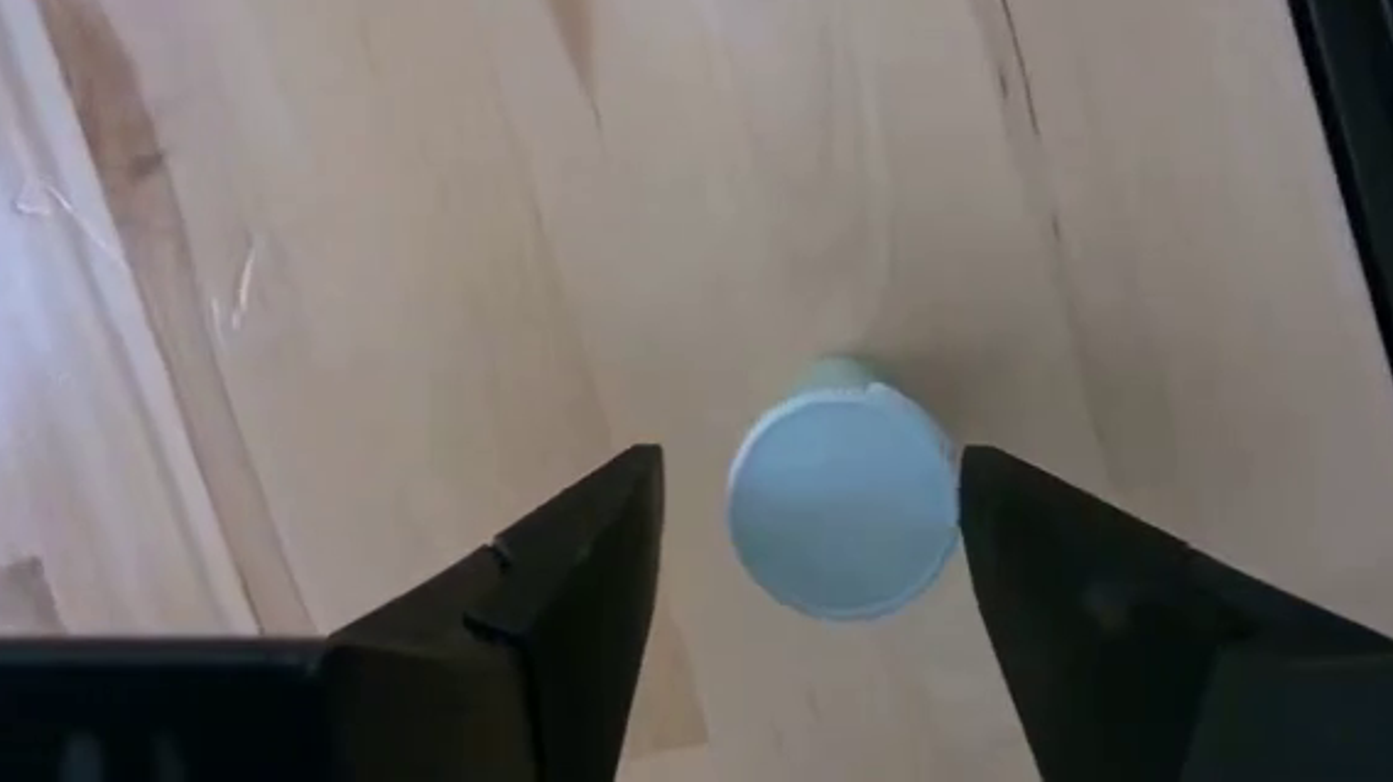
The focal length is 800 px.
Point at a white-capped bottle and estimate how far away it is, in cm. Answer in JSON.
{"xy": [839, 501], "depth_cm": 9.5}
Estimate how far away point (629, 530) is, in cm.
8.5
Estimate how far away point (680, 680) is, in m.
0.157
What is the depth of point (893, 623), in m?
0.153
